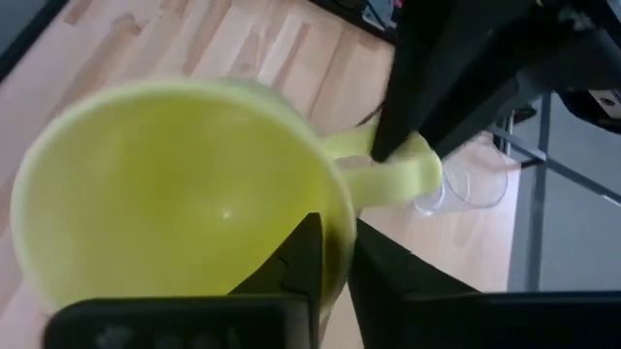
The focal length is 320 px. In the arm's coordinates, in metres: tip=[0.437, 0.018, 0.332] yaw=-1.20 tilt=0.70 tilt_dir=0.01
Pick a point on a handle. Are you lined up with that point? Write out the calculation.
Handle: pixel (386, 183)
Going straight down, the gripper lands at: (245, 256)
Error right in the picture ≈ 0.020 m
Error up in the picture ≈ 0.017 m
Picture right, in the arm's axes = (cos(yaw), sin(yaw)) = (cos(-1.20), sin(-1.20)) = (0.362, -0.932)
Picture up, in the arm's axes = (-sin(yaw), cos(yaw)) = (0.932, 0.362)
Move = error right * picture right + error up * picture up = 0.020 * (0.362, -0.932) + 0.017 * (0.932, 0.362) = (0.023, -0.012) m
New position = tip + move = (0.437, 0.018) + (0.023, -0.012) = (0.460, 0.006) m
Length of the move = sqrt(0.023^2 + (-0.012)^2) = 0.026 m
Lined up (within 0.02 m)? 0.026 >= 0.02, so no
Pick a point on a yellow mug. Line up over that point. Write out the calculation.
Yellow mug: pixel (113, 237)
Going straight down, the gripper lands at: (245, 256)
Error right in the picture ≈ -0.080 m
Error up in the picture ≈ -0.002 m
Picture right, in the arm's axes = (cos(yaw), sin(yaw)) = (cos(-1.20), sin(-1.20)) = (0.362, -0.932)
Picture up, in the arm's axes = (-sin(yaw), cos(yaw)) = (0.932, 0.362)
Move = error right * picture right + error up * picture up = -0.080 * (0.362, -0.932) + (-0.002) * (0.932, 0.362) = (-0.031, 0.074) m
New position = tip + move = (0.437, 0.018) + (-0.031, 0.074) = (0.406, 0.092) m
Length of the move = sqrt((-0.031)^2 + 0.074^2) = 0.080 m
Lined up to begin with (within 0.02 m)? 0.080 >= 0.02, so no
